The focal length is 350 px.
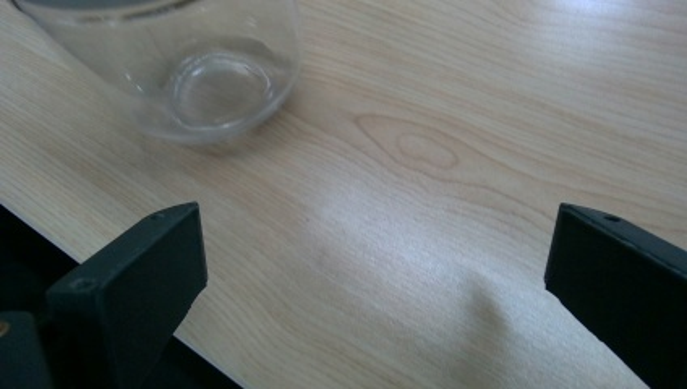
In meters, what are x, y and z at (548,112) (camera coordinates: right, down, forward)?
(0.087, -0.035, 0.148)

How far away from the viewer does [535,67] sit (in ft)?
0.525

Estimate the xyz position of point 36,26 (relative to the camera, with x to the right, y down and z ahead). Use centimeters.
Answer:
(-16.0, -8.7, 18.3)

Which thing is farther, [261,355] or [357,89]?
[357,89]

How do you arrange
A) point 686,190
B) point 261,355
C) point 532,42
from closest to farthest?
point 261,355
point 686,190
point 532,42

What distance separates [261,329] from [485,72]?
5.60 inches

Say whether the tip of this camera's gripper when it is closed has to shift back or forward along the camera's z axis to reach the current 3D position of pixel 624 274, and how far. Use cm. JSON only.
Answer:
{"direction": "back", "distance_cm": 4.5}

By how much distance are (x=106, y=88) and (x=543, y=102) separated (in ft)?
0.643

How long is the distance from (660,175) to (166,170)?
0.192 m

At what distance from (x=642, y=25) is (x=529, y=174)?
10.9 cm

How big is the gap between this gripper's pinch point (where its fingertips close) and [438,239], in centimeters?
3.0

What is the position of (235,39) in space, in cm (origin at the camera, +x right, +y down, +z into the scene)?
(-5.3, -7.6, 17.3)

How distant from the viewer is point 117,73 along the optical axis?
6.46 inches

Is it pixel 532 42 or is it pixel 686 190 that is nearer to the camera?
pixel 686 190

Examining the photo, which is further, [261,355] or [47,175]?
[47,175]

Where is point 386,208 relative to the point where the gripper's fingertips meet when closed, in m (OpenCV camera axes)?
(0.007, -0.001, 0.018)

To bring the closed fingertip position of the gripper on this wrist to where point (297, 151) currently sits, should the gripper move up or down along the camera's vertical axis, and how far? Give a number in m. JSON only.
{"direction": "up", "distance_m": 0.024}

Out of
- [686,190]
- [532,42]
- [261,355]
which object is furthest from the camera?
[532,42]

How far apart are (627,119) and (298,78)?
14.1cm

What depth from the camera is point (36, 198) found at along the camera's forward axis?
137mm

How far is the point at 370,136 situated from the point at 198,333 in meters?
0.095

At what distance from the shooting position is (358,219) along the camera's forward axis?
0.424 feet

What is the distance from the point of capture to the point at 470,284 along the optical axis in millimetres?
118

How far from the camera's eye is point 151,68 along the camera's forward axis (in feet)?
0.543

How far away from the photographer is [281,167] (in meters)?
0.140

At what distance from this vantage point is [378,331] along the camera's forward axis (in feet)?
0.368

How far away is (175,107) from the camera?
0.154m
